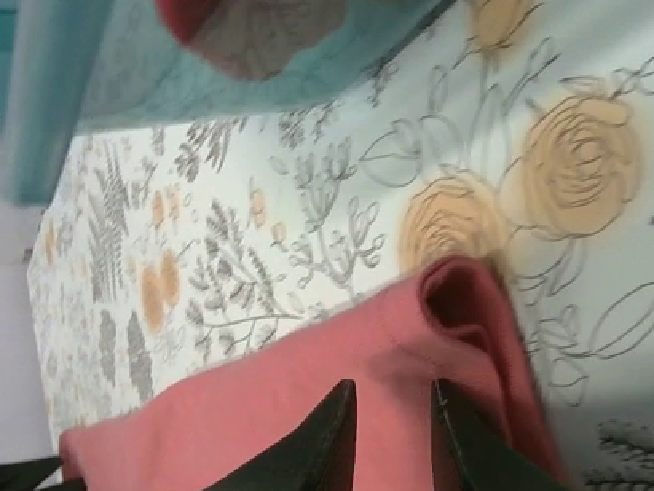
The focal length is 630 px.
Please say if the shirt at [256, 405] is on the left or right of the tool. Should be left.
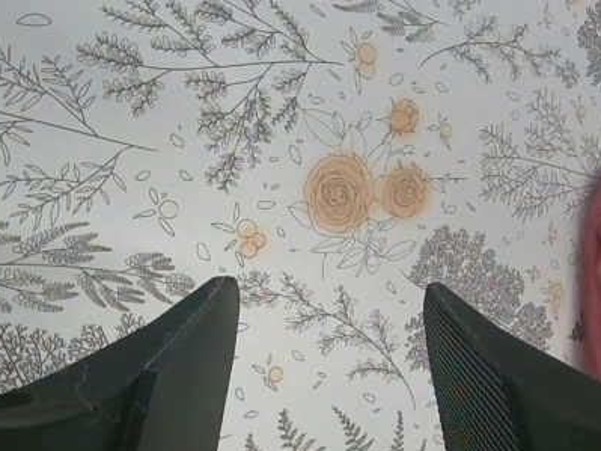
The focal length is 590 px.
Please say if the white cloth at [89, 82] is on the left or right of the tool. Should be left.
